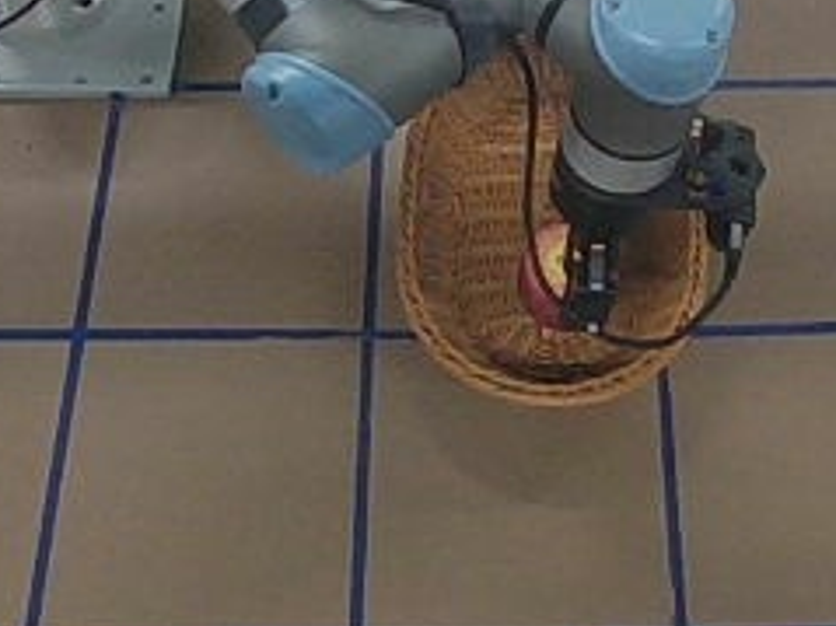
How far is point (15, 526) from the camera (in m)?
0.983
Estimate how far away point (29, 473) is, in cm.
100.4
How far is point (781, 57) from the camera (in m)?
1.195
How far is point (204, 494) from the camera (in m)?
0.998
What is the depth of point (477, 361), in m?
0.981
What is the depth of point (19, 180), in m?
1.134
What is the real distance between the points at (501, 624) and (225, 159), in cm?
46.5
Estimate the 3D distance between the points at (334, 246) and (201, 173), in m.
0.143
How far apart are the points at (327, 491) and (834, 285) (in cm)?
44.7
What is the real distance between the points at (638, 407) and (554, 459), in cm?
8.0
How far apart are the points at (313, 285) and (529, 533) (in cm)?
27.3
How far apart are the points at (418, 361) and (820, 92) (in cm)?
43.9
